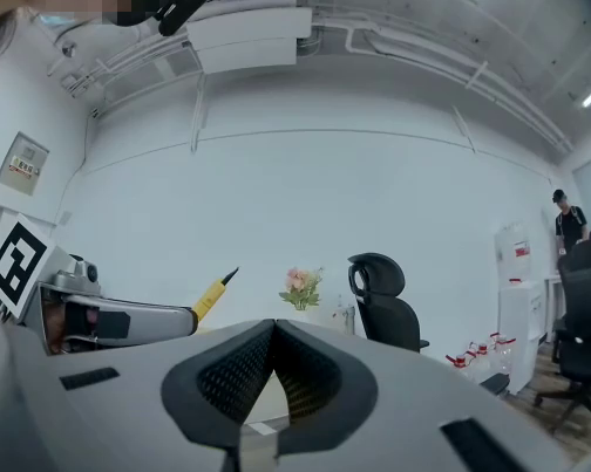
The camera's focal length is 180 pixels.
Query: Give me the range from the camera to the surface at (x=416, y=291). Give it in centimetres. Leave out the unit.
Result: 98.5
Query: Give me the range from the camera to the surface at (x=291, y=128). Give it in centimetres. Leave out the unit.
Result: 123.5
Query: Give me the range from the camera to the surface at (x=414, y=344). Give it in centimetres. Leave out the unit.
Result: 40.7
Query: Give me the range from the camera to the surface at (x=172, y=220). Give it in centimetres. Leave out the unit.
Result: 105.5
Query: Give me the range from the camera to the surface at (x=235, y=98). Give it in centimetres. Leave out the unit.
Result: 132.7
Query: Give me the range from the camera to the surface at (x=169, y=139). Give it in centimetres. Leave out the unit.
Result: 120.3
